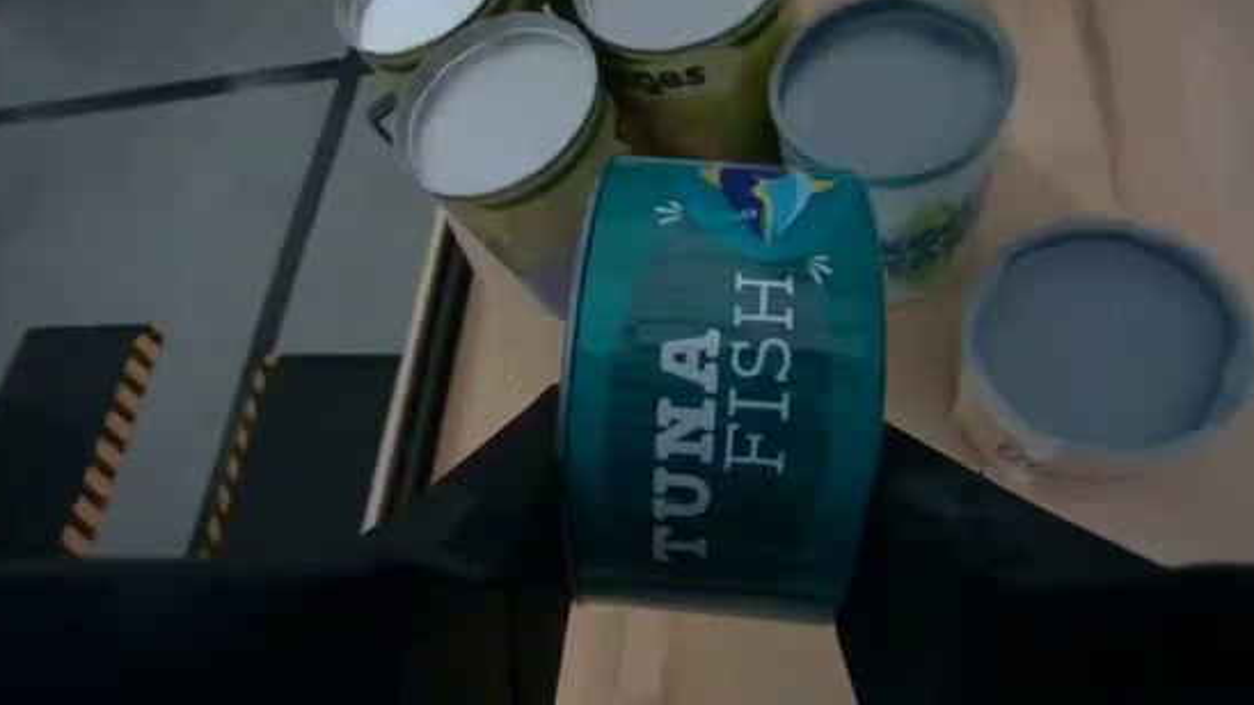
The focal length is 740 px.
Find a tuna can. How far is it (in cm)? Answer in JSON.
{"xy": [726, 337], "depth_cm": 7.7}
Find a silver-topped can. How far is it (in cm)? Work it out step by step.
Location: (506, 117)
Endpoints: (460, 222), (599, 83)
Apparent size = √((599 − 460)² + (222 − 83)²) = 197 px
Actual size ≈ 5.8 cm
Distance = focal length × actual size / apparent size = 740 × 5.8 / 197 = 21.8 cm
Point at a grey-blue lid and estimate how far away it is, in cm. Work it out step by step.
Location: (1106, 330)
Endpoints: (1108, 220), (1108, 452)
Apparent size = 452 − 220 = 232 px
Actual size ≈ 6.1 cm
Distance = focal length × actual size / apparent size = 740 × 6.1 / 232 = 19.5 cm
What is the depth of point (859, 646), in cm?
8.4
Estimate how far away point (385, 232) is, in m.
1.66
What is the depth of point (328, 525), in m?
1.39
